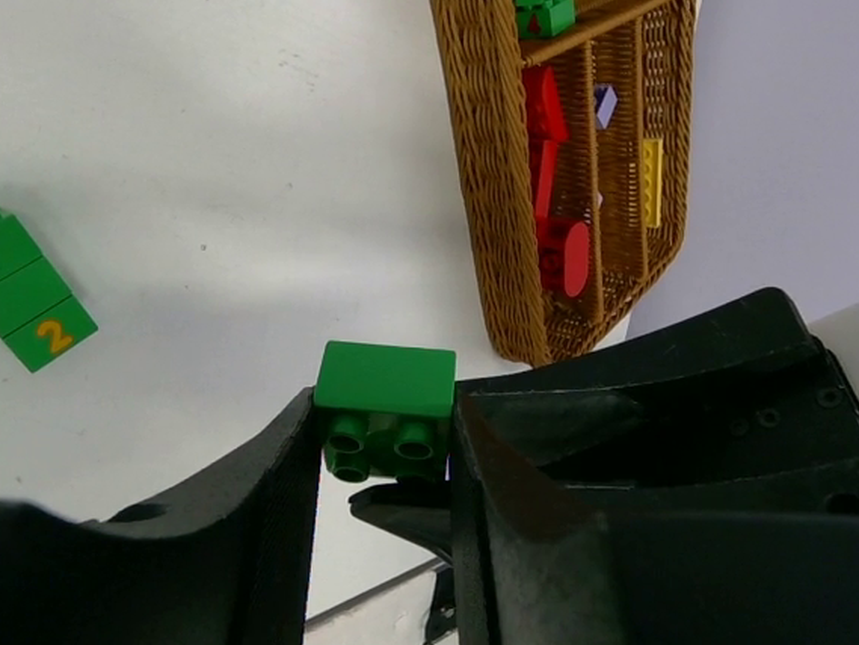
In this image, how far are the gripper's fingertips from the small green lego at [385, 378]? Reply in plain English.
Distance from the fingertips to the small green lego at [385, 378]: 16 mm.
